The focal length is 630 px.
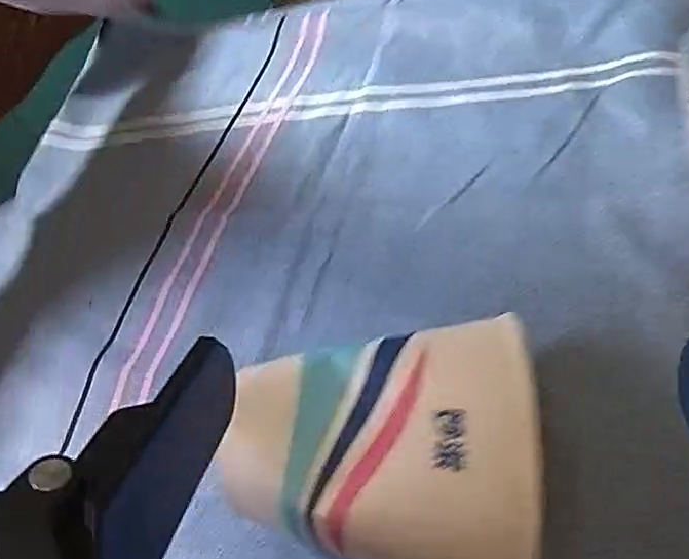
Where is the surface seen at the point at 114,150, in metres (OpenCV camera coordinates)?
(-0.156, -0.080, 0.397)

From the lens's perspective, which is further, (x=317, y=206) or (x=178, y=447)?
(x=317, y=206)

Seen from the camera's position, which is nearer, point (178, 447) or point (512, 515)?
point (178, 447)

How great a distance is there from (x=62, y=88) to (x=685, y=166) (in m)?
0.46

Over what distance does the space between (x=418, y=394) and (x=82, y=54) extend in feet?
1.42

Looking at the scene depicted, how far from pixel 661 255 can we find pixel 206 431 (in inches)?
7.03

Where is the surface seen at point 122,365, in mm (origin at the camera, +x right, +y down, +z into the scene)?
(-101, 41, 274)

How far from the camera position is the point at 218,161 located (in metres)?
0.35

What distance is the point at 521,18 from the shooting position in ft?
1.09

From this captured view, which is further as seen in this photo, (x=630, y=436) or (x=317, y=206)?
(x=317, y=206)

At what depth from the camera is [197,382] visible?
10.6 cm

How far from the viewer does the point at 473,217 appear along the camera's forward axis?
0.26 m

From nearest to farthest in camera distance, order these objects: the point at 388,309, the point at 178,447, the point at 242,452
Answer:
1. the point at 178,447
2. the point at 242,452
3. the point at 388,309

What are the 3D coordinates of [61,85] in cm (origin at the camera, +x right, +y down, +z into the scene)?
(-24.2, -14.8, 47.1)

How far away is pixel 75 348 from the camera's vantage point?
291 millimetres

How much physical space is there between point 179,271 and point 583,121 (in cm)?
20.5

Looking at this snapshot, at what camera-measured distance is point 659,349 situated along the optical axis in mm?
192

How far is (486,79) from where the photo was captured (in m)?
0.31

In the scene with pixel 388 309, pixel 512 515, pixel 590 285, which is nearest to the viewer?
pixel 512 515

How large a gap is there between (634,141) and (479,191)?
0.239 ft

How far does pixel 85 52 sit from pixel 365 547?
0.46 metres

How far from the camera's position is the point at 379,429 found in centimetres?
17.4

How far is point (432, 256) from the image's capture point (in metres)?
0.26
